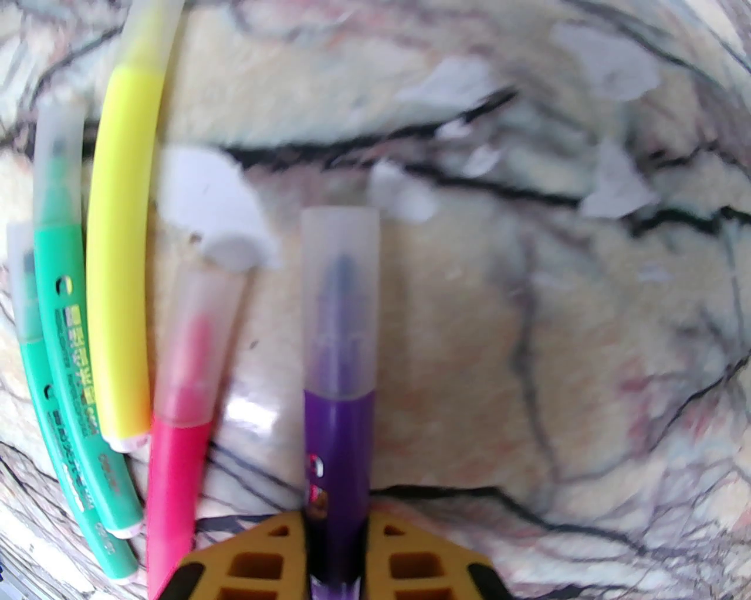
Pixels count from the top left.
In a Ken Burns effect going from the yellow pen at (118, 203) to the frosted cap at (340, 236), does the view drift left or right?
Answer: right
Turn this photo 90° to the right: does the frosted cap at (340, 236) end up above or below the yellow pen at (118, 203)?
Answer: below
